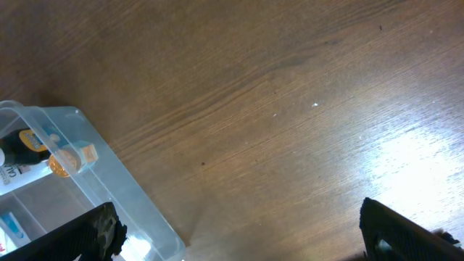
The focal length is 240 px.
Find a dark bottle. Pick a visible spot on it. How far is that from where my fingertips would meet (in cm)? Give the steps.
Where the fingertips would meet: at (229, 216), depth ~ 9.5 cm
Dark bottle: at (23, 149), depth ~ 30.5 cm
Ahead = object depth - fingertip depth = 30.5 - 9.5 = 21.0 cm
Right of the fingertips ~ -27.0 cm
Down from the fingertips ~ -0.9 cm
Total distance = sqrt(ahead**2 + right**2 + down**2) = sqrt(21.0**2 + (-27.0)**2 + (-0.9)**2) = 34.2 cm
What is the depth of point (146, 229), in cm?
36.0
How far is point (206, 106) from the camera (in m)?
0.340
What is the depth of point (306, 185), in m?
0.347
